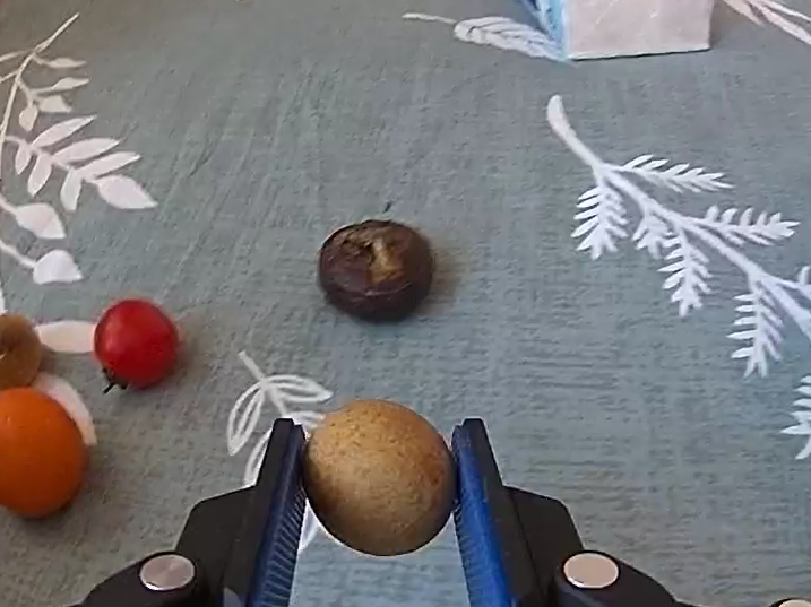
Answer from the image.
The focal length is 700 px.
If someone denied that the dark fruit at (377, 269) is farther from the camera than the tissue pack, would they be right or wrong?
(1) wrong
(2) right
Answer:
(2) right
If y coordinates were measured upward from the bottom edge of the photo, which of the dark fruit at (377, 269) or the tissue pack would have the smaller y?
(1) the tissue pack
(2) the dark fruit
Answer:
(2) the dark fruit
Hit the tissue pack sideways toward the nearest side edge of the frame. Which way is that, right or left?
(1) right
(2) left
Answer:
(1) right
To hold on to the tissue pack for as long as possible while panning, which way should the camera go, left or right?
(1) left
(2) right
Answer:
(2) right
